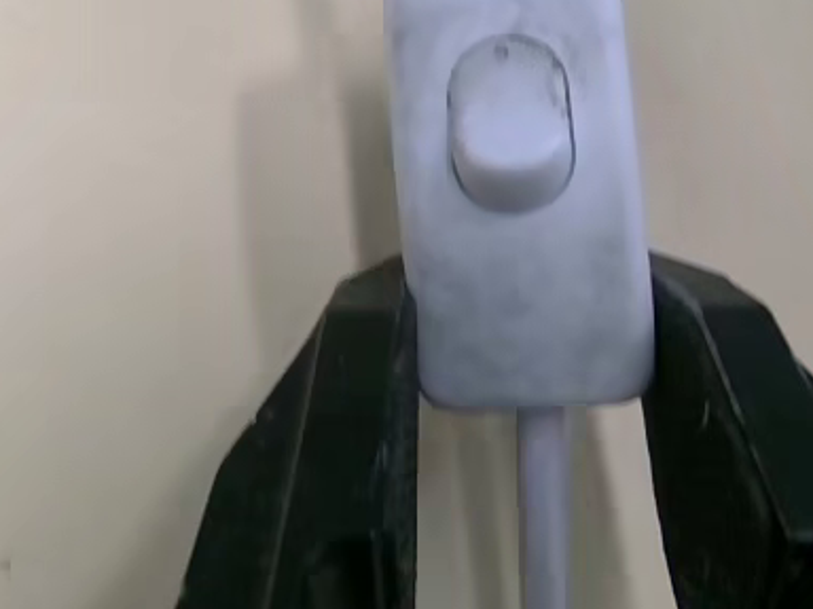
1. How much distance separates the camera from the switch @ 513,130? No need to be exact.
0.08 m
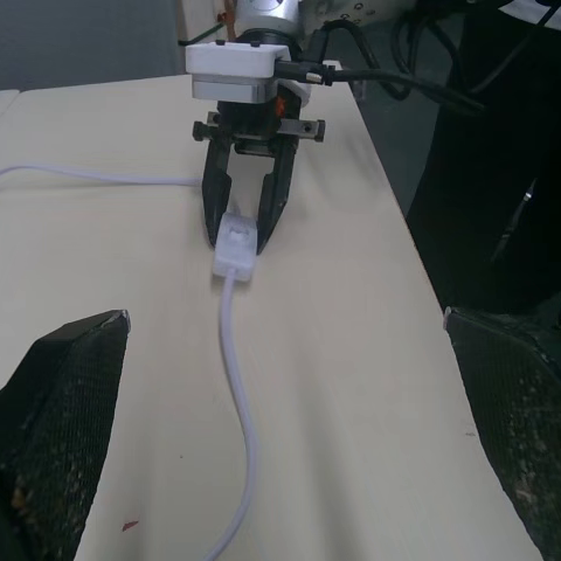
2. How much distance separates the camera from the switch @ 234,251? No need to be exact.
0.29 m
